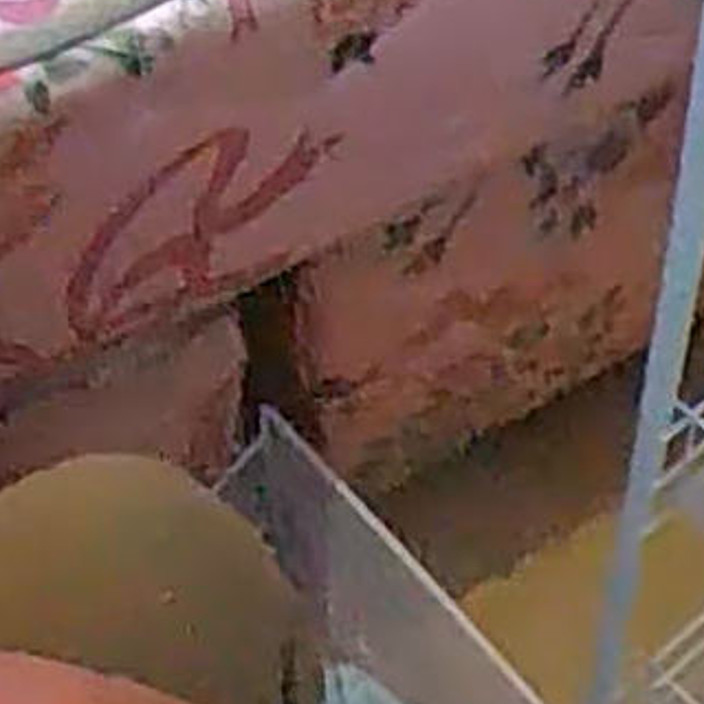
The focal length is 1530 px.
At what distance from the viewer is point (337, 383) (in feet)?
2.81

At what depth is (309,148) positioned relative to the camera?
2.055 ft

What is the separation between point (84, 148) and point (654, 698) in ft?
1.42

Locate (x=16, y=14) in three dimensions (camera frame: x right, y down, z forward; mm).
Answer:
(-123, -124, 551)

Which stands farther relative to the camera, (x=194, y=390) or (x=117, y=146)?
(x=194, y=390)

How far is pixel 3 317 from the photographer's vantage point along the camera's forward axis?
61.0 centimetres

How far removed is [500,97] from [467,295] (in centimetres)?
19.6

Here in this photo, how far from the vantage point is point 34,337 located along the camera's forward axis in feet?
2.07

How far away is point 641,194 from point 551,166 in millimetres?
83

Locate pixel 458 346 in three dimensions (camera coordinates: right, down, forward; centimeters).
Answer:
(6.1, -0.4, 88.6)

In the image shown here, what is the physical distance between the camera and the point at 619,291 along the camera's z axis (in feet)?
3.04

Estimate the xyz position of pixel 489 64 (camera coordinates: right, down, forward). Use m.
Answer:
(0.060, -0.126, 0.664)

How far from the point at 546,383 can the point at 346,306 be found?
18.3cm

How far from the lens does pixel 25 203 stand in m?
0.56

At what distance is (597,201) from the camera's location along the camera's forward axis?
0.86 m

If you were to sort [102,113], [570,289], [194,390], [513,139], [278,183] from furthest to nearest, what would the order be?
[570,289] > [194,390] > [513,139] > [278,183] > [102,113]

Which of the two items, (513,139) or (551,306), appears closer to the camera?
(513,139)

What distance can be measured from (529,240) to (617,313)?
113 millimetres

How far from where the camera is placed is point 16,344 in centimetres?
62.7

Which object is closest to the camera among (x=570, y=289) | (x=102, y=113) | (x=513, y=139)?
(x=102, y=113)

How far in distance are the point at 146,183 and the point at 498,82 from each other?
0.17m

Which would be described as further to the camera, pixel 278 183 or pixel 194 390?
pixel 194 390

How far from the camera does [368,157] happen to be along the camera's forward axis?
651 mm
